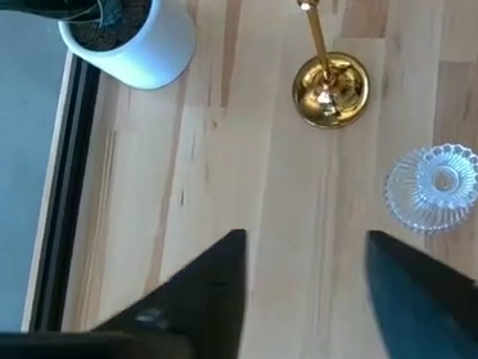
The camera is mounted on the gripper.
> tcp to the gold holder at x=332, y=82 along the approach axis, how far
26.1 centimetres
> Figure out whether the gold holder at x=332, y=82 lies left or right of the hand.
right
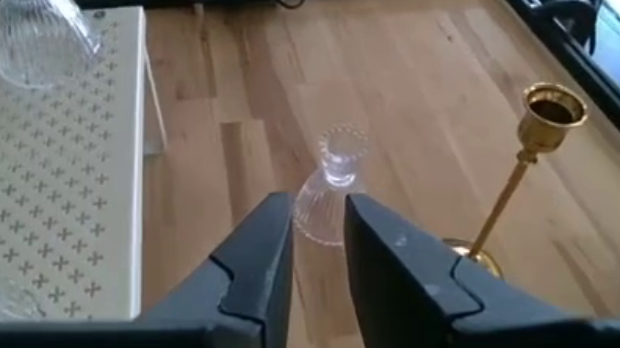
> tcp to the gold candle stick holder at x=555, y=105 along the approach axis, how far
16.6 centimetres
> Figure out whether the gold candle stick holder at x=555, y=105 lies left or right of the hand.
right
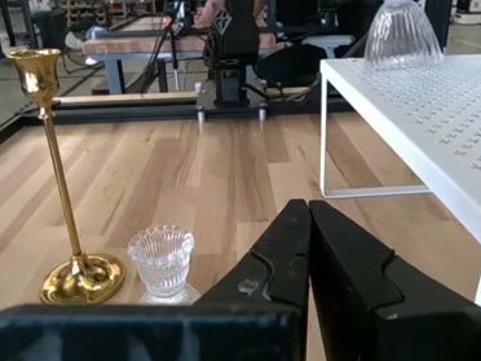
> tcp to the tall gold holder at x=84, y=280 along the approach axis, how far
18.9 centimetres
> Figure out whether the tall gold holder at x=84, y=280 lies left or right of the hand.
left
